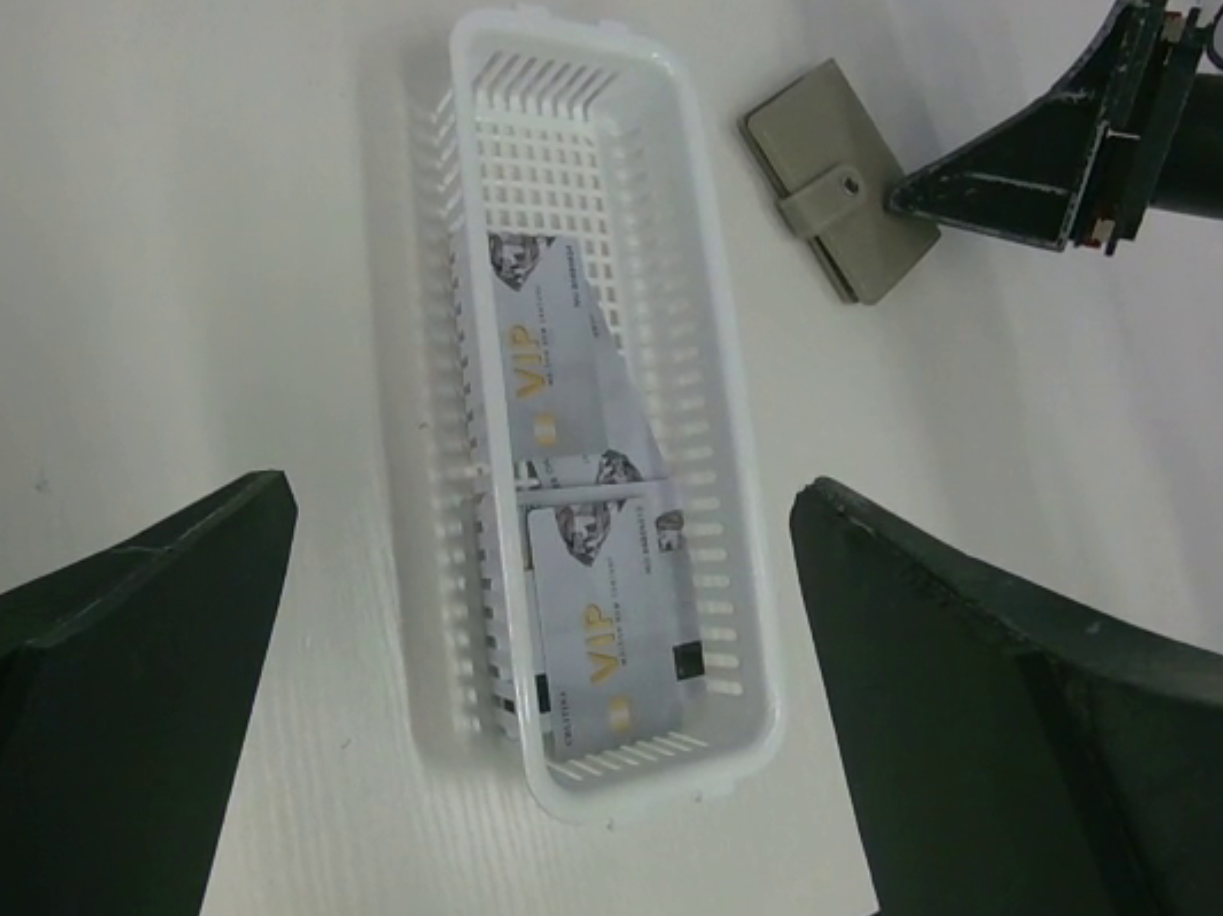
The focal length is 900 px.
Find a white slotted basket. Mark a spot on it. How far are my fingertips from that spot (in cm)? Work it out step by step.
Where the fingertips would meet: pixel (535, 500), depth ~ 14.9 cm
White slotted basket: pixel (577, 125), depth ~ 36.8 cm
Ahead = object depth - fingertip depth = 36.8 - 14.9 = 21.9 cm
Right of the fingertips ~ 1.8 cm
Down from the fingertips ~ -12.6 cm
Distance = sqrt(ahead**2 + right**2 + down**2) = sqrt(21.9**2 + 1.8**2 + (-12.6)**2) = 25.3 cm
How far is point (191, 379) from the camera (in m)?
0.28
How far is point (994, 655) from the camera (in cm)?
8.2
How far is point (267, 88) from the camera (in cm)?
31.2
